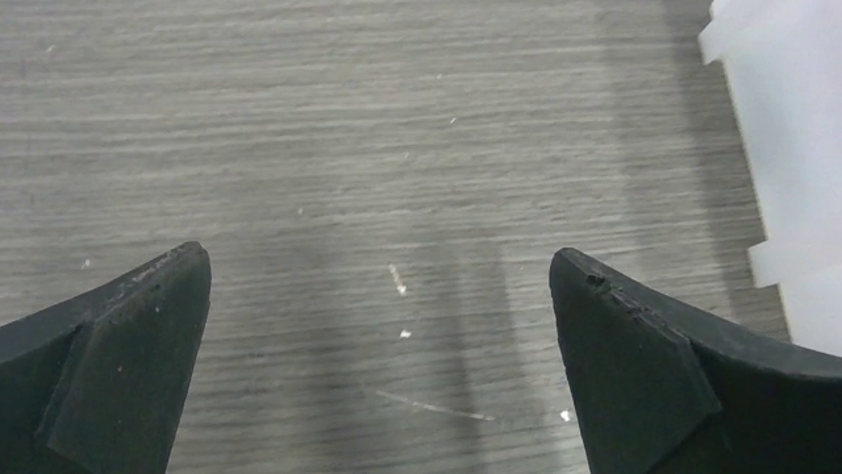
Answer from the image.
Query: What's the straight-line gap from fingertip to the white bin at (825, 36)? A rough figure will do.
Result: 15 cm.
